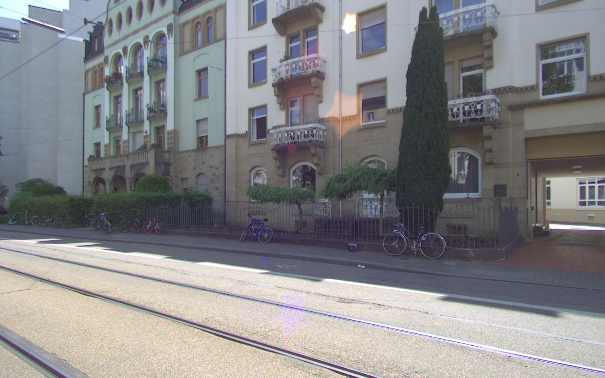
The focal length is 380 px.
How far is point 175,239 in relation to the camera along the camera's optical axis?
15.9 m

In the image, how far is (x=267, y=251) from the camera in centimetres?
1209

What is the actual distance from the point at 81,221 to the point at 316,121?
17085 millimetres

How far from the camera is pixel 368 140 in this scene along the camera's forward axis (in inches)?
733

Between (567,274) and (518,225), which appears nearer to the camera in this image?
(567,274)

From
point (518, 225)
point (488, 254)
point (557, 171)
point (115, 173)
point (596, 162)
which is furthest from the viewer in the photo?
point (115, 173)

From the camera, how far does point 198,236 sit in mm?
16318

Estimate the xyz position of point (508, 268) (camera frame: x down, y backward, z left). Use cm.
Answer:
(187, -943, -497)

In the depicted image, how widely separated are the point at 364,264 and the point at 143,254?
700 cm

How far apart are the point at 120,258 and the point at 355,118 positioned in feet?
41.7

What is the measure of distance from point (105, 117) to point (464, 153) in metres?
29.3

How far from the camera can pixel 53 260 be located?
997 cm

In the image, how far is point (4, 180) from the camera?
52.4 m

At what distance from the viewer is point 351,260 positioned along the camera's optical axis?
33.8 feet

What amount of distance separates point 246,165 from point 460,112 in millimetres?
12384

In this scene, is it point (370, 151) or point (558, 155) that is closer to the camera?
point (558, 155)

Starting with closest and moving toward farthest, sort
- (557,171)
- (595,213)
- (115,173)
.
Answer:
(557,171) → (115,173) → (595,213)

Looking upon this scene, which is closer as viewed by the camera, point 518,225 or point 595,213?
point 518,225

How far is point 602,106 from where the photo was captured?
13.6m

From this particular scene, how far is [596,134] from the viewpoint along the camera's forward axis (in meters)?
14.4

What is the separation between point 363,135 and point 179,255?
36.1 ft

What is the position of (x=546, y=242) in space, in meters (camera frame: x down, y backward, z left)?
(1.93, -14.55, -9.00)

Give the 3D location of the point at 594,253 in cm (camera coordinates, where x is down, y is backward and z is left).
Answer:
(182, -1151, -843)
